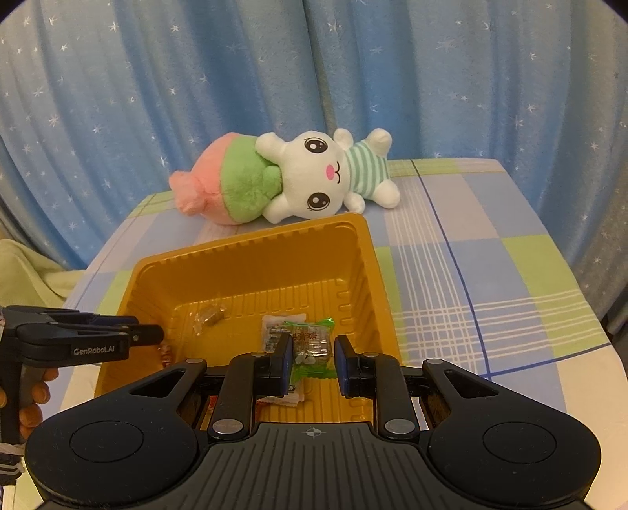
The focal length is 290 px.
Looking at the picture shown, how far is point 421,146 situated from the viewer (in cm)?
53.8

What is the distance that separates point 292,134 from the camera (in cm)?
50.6

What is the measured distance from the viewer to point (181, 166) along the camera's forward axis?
634mm

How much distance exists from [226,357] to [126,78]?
637 mm

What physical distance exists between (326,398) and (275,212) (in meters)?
0.259

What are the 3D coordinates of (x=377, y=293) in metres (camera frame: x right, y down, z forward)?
(0.049, 0.017, 0.222)

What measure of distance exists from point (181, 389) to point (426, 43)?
0.589 metres

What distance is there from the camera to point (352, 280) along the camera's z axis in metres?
0.290

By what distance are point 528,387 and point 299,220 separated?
0.359 metres

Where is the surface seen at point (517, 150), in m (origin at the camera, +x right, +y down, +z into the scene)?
(0.490, -0.291, 0.539)

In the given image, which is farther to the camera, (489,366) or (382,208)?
(382,208)

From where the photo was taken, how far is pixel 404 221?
0.380 m

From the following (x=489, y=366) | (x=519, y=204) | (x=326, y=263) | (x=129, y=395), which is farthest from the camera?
(x=519, y=204)

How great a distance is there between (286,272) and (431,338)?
0.164 metres

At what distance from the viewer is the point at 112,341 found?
16.2 centimetres

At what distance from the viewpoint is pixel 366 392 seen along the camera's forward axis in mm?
92

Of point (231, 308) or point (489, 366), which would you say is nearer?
point (489, 366)

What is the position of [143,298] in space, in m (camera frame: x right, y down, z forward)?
(-0.198, 0.031, 0.301)

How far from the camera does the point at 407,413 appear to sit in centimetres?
6.2

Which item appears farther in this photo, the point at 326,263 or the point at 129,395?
the point at 326,263

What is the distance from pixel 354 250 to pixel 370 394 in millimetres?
198

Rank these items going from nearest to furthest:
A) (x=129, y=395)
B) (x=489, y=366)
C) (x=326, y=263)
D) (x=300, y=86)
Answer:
1. (x=129, y=395)
2. (x=489, y=366)
3. (x=326, y=263)
4. (x=300, y=86)

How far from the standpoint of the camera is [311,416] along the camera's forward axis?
0.751 feet
